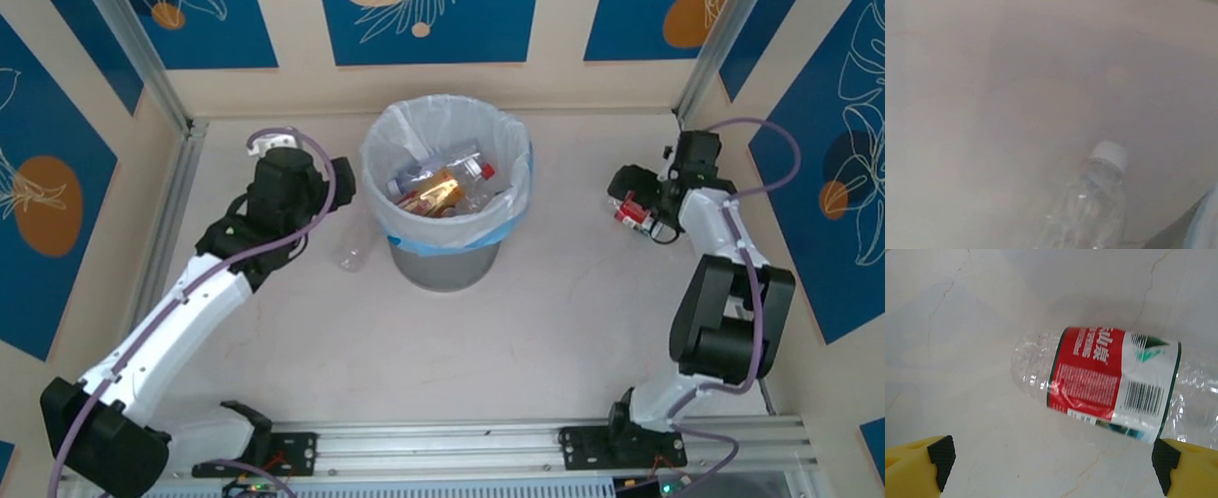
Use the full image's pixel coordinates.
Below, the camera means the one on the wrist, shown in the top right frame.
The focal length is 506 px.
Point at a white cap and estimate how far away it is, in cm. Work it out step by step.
Position in the image: (1108, 152)
Edges: (1094, 147), (1127, 161)
Span in pixels = √((1127 − 1094)² + (161 − 147)²) = 36 px
True span ≈ 2.7 cm
Distance = focal length × true span ÷ span in pixels = 506 × 2.7 ÷ 36 = 38.0 cm
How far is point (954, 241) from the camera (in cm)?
35.3
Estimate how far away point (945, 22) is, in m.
0.458
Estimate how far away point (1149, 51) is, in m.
0.493
